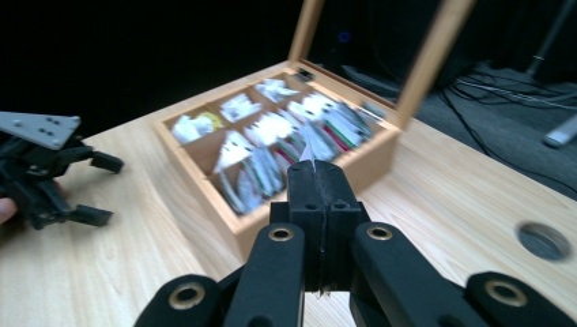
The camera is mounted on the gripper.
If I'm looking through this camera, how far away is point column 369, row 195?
14.9 inches

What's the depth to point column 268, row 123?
15.2 inches

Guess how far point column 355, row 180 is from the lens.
13.9 inches

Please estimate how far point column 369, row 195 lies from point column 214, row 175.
7.7 inches

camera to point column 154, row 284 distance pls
12.2 inches

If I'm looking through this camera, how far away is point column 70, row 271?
12.9 inches

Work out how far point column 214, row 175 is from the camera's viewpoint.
12.5 inches

